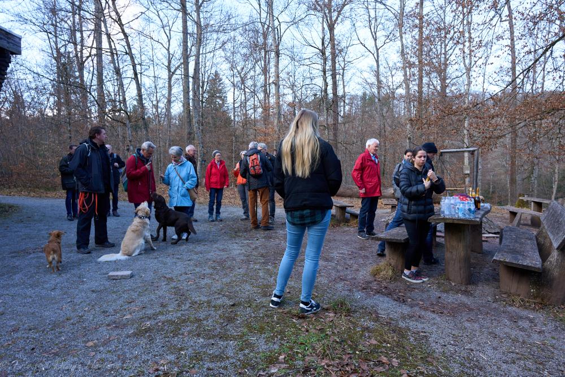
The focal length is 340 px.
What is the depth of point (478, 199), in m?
5.184
